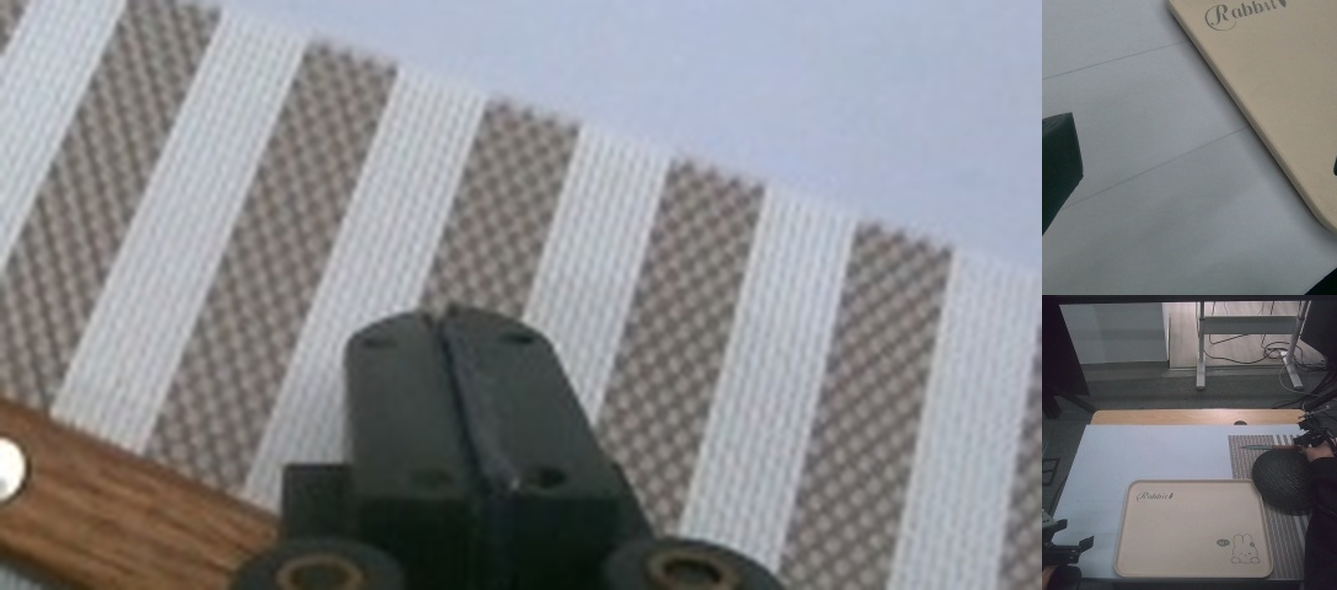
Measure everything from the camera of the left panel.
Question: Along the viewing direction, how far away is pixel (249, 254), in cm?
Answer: 12.1cm.

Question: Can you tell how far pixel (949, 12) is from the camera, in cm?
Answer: 15.0cm.

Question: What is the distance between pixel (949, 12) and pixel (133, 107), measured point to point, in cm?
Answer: 10.2cm.

